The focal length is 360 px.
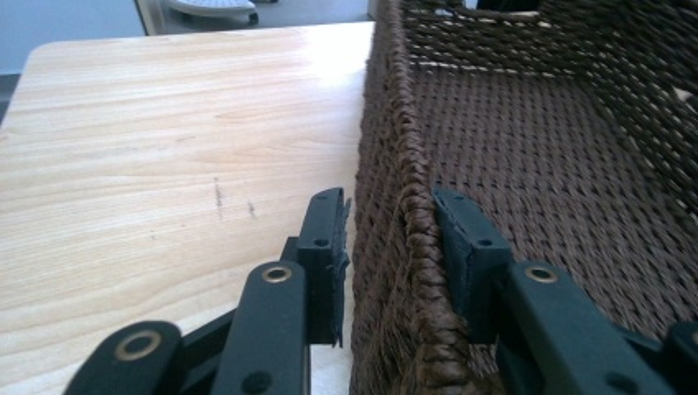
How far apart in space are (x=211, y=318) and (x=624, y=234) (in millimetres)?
273

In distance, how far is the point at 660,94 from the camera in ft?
0.971

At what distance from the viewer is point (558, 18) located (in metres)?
0.357

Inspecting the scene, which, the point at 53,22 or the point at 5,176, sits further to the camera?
the point at 53,22

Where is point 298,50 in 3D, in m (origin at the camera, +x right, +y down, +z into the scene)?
(-0.061, -0.179, 0.431)

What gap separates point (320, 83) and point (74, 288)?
0.919ft

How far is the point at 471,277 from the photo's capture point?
3.00 inches

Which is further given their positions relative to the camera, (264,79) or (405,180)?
(264,79)

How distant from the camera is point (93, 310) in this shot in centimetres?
19.2

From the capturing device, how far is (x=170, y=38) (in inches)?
16.49

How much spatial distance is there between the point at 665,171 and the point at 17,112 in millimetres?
533

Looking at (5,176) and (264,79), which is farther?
(264,79)

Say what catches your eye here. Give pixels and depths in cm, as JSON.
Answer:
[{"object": "dark brown woven wicker basket", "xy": [527, 155], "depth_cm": 29.4}]

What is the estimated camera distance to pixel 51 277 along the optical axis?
0.202 meters

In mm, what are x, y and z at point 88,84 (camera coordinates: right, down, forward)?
(-249, -108, 338)

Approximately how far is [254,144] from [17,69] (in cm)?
151.9

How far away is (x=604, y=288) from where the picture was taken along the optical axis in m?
0.213

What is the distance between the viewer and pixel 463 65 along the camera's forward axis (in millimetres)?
383
